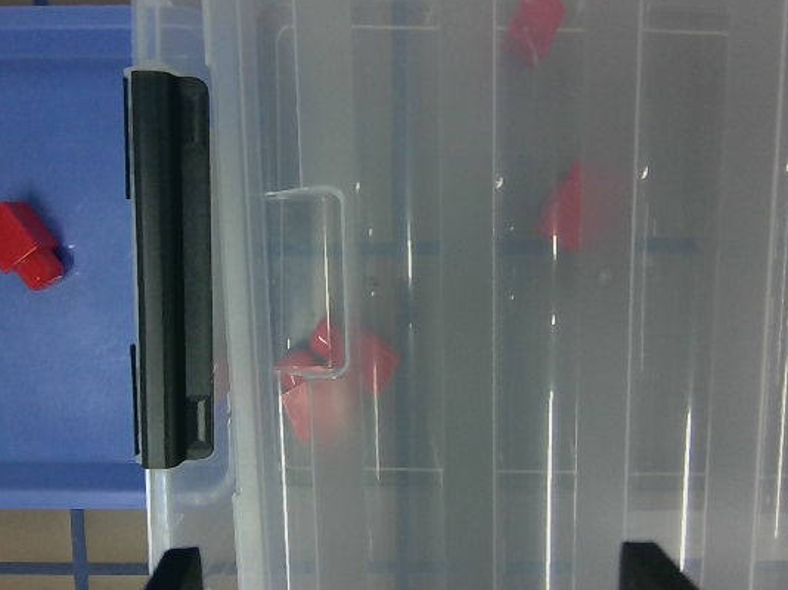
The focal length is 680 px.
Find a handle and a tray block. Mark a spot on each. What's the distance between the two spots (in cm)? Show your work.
Handle: at (171, 266), depth ≈ 30.2 cm
Tray block: at (19, 245), depth ≈ 44.4 cm
Difference across the image ≈ 13.8 cm
Depth difference = 44.4 − 30.2 = 14.2 cm
Total distance = √(difference across the image² + depth difference²) = √(13.8² + 14.2²) = 19.8 cm
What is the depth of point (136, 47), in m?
0.294
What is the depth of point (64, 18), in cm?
42.5
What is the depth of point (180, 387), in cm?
31.2
